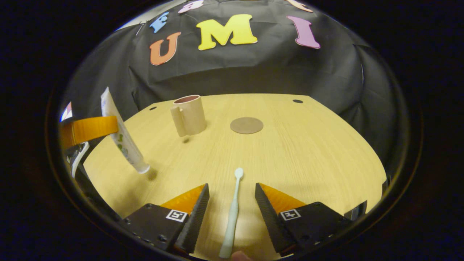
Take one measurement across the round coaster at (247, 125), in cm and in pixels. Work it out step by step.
Actual span ≈ 9.9 cm
Opposite edges: (230, 125), (263, 125)
Span in the image = 263 - 230 = 33 px
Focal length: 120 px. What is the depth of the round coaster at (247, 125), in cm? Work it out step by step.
Distance = focal length × actual span / span in the image = 120 × 9.9 / 33 = 36.0 cm
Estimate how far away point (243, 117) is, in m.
0.392
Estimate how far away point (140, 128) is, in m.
0.409
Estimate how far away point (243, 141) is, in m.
0.282
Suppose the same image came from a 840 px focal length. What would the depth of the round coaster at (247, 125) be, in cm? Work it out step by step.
Distance = focal length × actual span / span in the image = 840 × 9.9 / 33 = 252.0 cm
